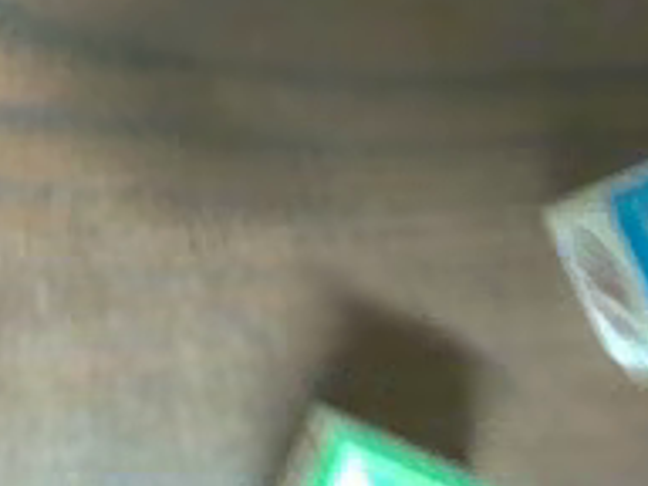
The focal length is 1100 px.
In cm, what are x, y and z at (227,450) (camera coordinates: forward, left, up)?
(20.3, 1.8, -3.8)

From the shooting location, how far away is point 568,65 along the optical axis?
214 millimetres

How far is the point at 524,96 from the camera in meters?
0.213

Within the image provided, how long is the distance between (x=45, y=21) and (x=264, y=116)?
0.046m

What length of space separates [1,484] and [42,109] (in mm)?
71

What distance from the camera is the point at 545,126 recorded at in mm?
213

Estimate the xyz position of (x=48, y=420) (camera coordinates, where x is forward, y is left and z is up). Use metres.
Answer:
(0.200, 0.051, -0.033)

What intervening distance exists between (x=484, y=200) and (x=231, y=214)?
4.6 cm

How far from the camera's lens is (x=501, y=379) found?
0.210 m

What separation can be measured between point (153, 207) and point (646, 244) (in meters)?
0.082

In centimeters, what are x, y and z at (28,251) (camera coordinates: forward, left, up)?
(20.1, 5.6, -0.2)

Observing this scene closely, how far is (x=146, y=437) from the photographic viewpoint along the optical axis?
20.2 cm

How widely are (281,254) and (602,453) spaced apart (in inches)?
2.59

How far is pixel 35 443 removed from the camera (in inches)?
7.85

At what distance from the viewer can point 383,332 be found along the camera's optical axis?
0.682ft

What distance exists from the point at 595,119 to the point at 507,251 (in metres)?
0.029

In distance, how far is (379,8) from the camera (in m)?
0.211

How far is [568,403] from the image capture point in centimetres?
21.1
